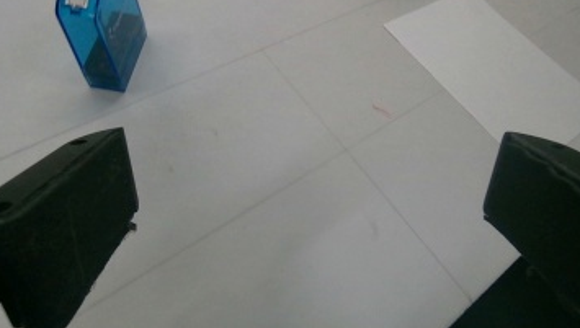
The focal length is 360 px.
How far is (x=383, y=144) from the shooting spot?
22.2 cm

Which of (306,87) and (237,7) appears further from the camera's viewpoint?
(237,7)

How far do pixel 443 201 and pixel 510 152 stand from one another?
137mm

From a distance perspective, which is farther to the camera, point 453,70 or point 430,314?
point 453,70

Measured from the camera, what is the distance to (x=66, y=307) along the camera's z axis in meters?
0.064

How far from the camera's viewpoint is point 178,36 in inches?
9.34

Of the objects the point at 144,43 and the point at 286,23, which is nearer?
the point at 144,43

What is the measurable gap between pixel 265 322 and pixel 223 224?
0.052 meters

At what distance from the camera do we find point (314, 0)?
0.902 feet

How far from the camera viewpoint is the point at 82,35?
0.174m

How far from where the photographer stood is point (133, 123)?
0.201 meters

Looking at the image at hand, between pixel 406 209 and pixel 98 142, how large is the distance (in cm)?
16.9

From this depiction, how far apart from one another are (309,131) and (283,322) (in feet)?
0.360

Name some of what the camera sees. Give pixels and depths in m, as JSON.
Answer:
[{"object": "blue box", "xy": [102, 28], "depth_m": 0.173}, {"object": "sheet", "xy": [497, 64], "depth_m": 0.273}]

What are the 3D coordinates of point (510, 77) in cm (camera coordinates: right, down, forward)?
(16.6, -6.5, 26.9)

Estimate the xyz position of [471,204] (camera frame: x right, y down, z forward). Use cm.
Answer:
(10.8, 2.4, 21.1)

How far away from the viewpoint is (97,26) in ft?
0.557

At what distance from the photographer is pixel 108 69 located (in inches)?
7.64
